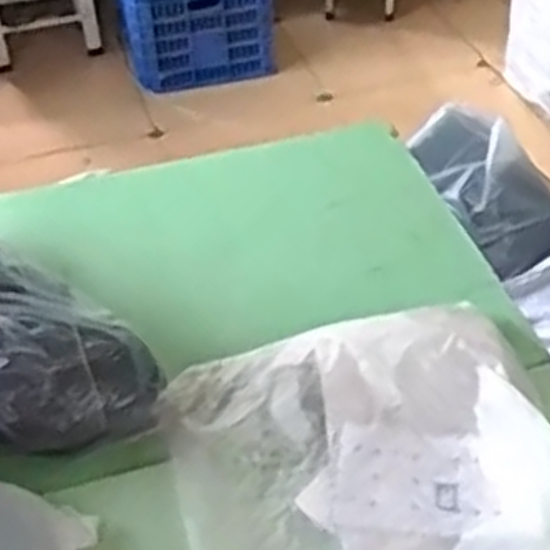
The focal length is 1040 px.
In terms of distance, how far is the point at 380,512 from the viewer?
0.961 m

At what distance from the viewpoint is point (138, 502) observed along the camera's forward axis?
3.336ft

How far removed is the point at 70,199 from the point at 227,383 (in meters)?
0.441

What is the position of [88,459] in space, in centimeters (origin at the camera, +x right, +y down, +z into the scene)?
(-18.4, 18.3, 104.6)

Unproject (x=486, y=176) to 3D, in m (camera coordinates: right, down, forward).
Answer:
(0.407, -0.190, 1.984)

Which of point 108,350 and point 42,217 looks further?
point 42,217

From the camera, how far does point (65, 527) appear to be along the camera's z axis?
95.1 cm

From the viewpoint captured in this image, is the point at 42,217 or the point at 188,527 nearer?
the point at 188,527

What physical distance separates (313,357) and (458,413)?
0.164 metres

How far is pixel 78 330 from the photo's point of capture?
1.037 meters

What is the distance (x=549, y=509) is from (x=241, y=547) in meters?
0.287

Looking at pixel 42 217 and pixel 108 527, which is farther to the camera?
pixel 42 217

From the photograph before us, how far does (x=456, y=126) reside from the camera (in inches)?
79.50

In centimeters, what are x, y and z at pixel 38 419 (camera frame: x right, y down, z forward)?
(-22.1, 13.7, 99.8)

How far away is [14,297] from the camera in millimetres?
1035

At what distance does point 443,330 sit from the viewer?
1.101 m

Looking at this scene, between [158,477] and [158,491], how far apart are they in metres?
0.014

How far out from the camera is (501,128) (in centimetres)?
197.5

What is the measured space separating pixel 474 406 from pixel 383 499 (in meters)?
0.144

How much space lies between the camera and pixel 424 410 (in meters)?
1.043
